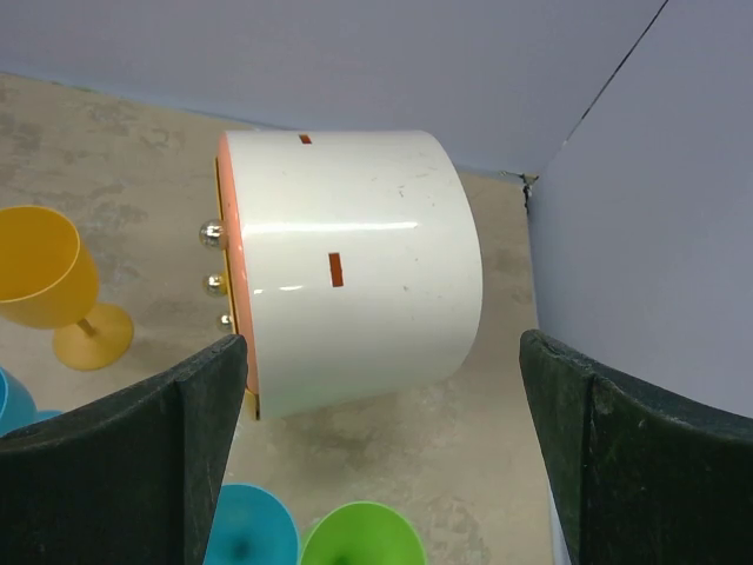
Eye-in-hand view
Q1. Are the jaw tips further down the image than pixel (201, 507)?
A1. No.

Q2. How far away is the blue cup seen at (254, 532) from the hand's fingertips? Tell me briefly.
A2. The gap is 11.4 in.

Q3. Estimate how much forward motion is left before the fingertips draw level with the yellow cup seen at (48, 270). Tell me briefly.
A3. Close to 7.2 in.

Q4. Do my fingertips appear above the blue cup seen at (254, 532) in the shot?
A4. Yes.

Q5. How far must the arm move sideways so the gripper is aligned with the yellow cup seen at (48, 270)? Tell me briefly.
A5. Roughly 11.6 in to the left.

